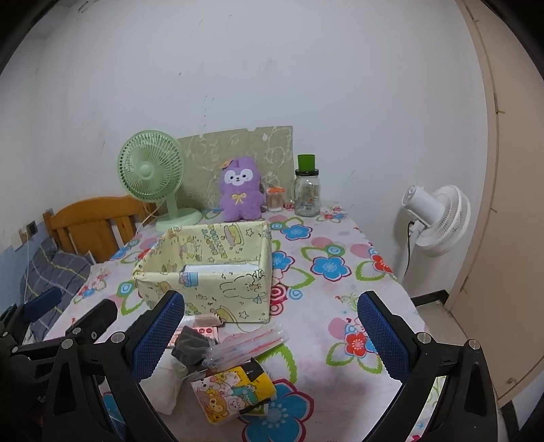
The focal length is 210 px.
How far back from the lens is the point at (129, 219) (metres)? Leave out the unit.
0.759
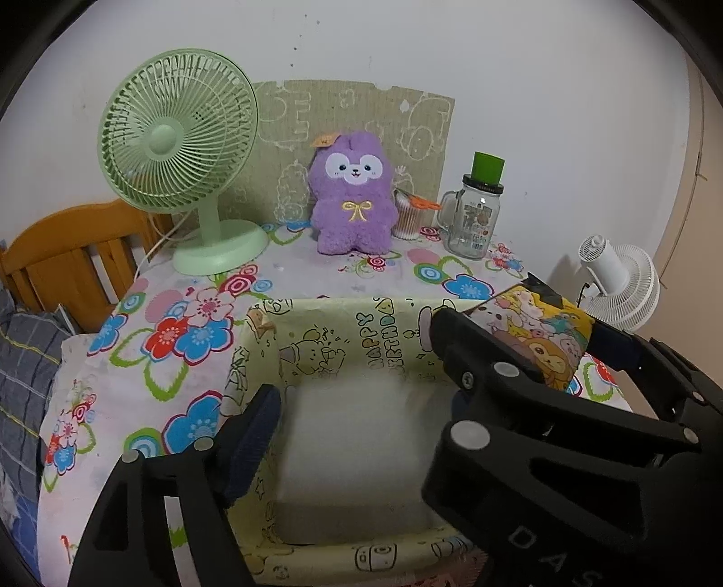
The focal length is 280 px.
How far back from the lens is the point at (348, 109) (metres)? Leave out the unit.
0.392
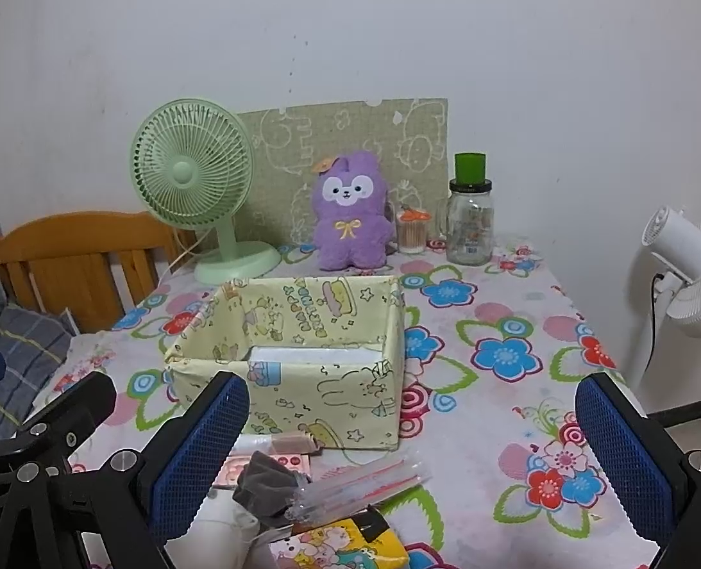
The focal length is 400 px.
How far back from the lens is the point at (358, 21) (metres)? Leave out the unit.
0.624
